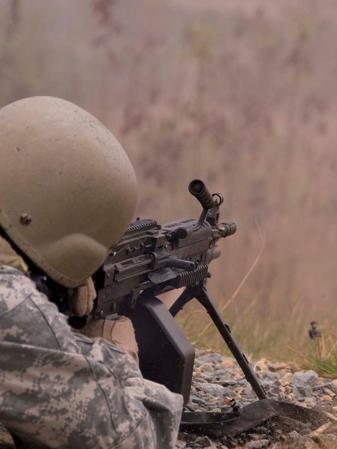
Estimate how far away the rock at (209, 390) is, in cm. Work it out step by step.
Opposite edges: (194, 385), (223, 392)
True size ~ 15.2 cm
Size in the image = sqrt((223 - 194)**2 + (392 - 385)**2) = 30 px
Focal length ~ 1460 px
Depth = focal length * true size / size in the image = 1460 * 15.2 / 30 = 739.7 cm
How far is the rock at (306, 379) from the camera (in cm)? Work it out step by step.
Opposite edges: (290, 379), (318, 379)
True size ~ 15.1 cm
Size in the image = 318 - 290 = 28 px
Depth = focal length * true size / size in the image = 1460 * 15.1 / 28 = 787.4 cm
